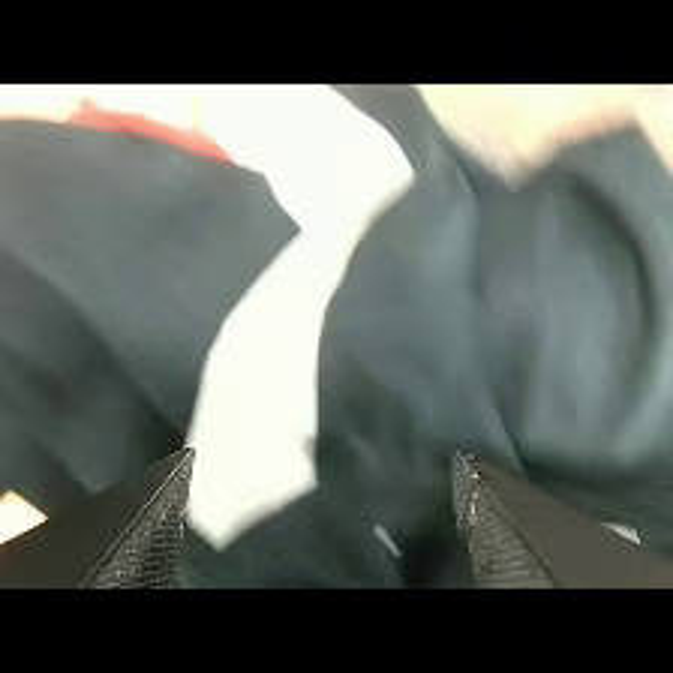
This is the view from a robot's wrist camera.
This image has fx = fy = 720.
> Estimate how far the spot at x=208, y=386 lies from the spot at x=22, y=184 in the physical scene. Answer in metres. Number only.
0.099
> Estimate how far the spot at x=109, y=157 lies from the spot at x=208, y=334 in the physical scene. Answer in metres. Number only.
0.074
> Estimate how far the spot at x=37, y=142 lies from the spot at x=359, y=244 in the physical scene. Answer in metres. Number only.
0.129
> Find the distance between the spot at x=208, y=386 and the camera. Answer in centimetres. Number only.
28.4
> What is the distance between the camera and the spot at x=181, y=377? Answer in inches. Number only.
11.0
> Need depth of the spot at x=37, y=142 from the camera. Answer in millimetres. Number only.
251
